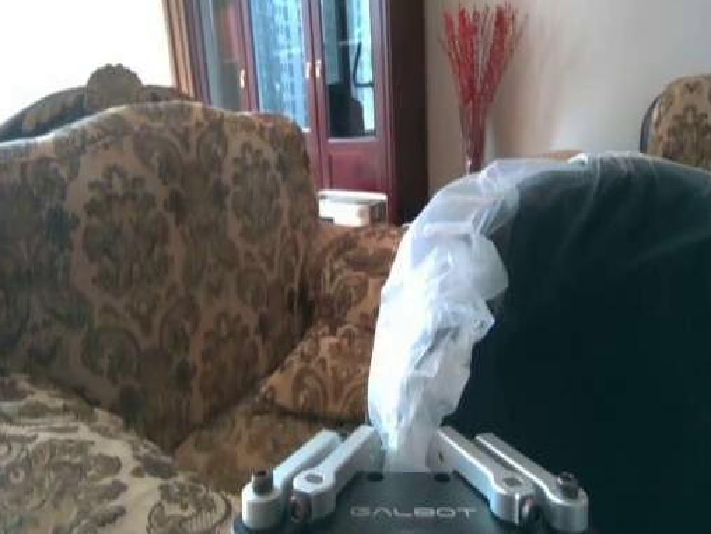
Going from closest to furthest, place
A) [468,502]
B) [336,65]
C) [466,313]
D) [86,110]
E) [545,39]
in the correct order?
[468,502] < [466,313] < [86,110] < [545,39] < [336,65]

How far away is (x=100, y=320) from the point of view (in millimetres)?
896

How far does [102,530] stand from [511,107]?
7.585 ft

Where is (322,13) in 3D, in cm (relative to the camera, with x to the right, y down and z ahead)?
(-17.2, -100.3, 239.8)

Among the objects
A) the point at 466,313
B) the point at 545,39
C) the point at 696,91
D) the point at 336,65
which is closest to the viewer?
the point at 466,313

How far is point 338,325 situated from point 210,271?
1.088 ft

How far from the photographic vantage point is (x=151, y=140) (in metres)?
1.030

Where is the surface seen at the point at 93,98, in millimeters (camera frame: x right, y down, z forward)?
(-616, -296, 1087)

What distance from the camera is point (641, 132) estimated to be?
1.982 m

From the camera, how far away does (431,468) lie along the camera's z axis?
17.2 centimetres

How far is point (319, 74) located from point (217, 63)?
903 millimetres

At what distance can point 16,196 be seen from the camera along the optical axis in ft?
2.693

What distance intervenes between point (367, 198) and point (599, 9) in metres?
1.262

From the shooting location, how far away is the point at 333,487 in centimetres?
14.8

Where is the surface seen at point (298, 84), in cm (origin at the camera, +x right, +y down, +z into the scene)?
(-32.2, -78.1, 260.7)

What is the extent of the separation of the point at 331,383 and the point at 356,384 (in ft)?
0.205

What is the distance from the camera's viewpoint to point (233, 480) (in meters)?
0.898

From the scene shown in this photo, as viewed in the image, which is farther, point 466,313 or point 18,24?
point 18,24

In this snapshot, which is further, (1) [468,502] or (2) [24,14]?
(2) [24,14]

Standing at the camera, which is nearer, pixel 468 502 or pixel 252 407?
pixel 468 502

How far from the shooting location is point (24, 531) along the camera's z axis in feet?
1.665

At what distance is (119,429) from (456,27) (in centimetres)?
199.4

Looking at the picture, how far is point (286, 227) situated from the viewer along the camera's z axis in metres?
1.311
